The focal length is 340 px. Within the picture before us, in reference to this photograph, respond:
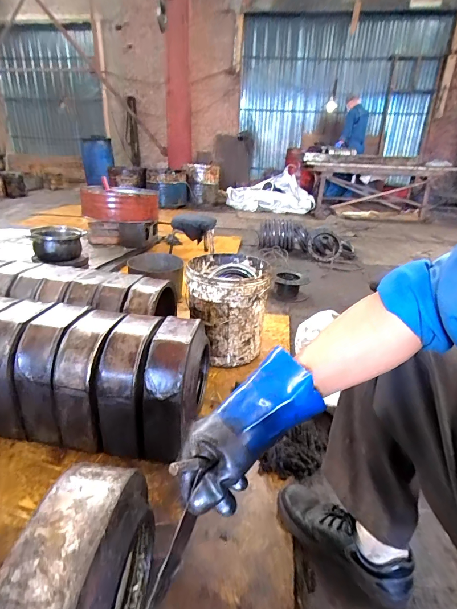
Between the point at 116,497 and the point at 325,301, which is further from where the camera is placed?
the point at 325,301

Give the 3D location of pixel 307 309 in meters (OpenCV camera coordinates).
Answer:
(0.424, 0.029, 1.816)

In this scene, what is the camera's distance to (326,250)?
9.105 feet

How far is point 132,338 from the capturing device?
80.2 centimetres

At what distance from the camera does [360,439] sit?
623 millimetres

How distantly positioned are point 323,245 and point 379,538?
8.028ft

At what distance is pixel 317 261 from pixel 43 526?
2411 millimetres

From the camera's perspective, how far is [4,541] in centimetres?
66.5

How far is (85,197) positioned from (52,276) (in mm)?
1487

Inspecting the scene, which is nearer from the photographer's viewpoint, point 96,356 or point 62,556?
point 62,556

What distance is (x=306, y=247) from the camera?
2.746 metres

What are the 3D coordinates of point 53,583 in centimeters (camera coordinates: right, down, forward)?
(-18.1, 28.8, 35.1)

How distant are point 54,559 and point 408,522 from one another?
54.1 centimetres

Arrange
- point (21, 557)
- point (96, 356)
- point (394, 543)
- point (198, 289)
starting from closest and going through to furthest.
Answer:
point (21, 557) → point (394, 543) → point (96, 356) → point (198, 289)

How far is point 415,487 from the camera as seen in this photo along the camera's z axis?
596 millimetres

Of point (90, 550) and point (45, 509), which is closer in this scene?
point (90, 550)

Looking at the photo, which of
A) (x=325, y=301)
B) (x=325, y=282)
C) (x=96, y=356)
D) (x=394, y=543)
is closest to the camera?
(x=394, y=543)

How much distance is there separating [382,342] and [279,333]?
109.0 cm

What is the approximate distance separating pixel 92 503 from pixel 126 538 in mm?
60

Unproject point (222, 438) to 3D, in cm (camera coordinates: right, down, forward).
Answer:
(-0.7, 15.0, 38.1)

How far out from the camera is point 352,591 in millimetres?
618

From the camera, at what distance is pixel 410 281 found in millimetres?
392

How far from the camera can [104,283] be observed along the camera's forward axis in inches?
43.55
